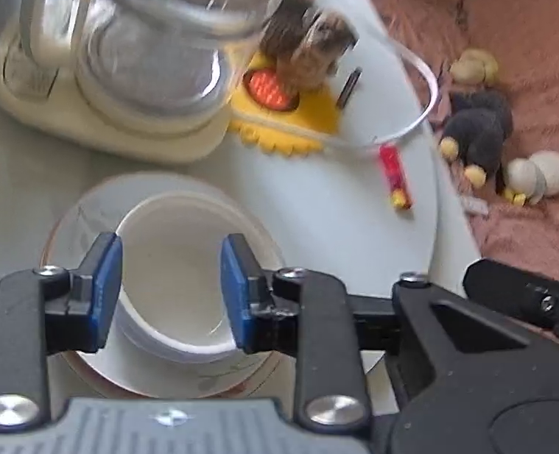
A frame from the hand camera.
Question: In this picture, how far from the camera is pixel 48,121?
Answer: About 45.4 cm

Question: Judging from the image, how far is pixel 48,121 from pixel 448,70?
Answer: About 137.5 cm

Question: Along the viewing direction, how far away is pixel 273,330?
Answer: About 10.8 cm

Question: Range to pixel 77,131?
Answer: About 46.3 cm

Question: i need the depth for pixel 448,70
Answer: About 157.4 cm

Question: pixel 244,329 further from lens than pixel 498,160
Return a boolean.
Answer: False

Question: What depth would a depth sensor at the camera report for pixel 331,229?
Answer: About 57.4 cm

